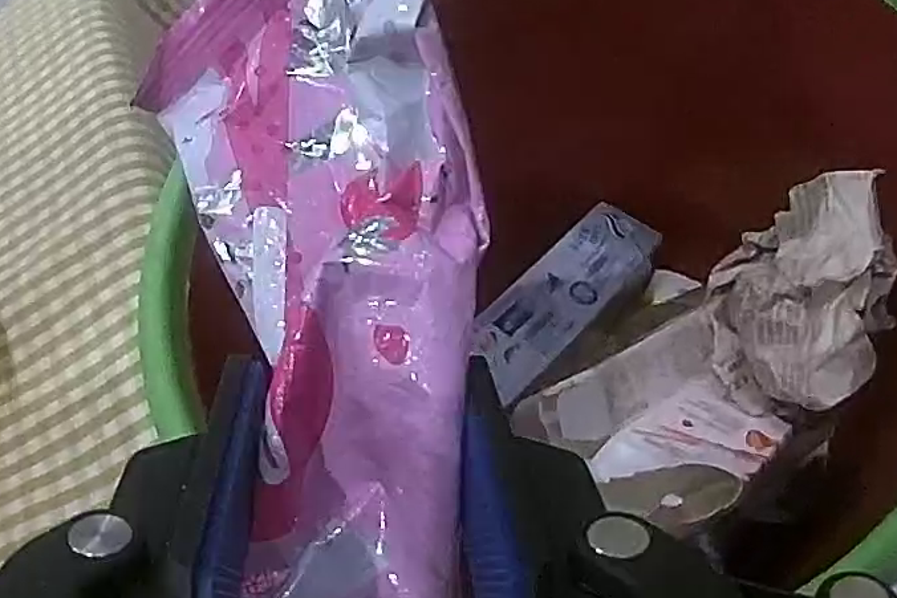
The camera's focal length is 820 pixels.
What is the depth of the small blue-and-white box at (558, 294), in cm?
36.8
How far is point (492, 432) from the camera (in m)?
0.101
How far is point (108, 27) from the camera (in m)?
0.399
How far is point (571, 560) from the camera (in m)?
0.077
